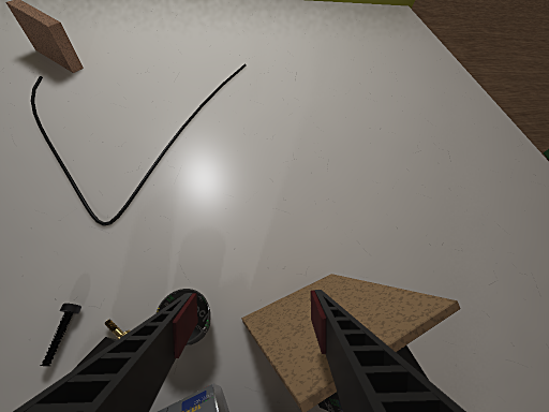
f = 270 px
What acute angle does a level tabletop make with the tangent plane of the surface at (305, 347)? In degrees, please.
65
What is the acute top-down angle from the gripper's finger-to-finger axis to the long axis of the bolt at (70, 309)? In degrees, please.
85
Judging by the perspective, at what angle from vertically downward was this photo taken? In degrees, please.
32
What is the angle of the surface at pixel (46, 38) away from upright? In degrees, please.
0
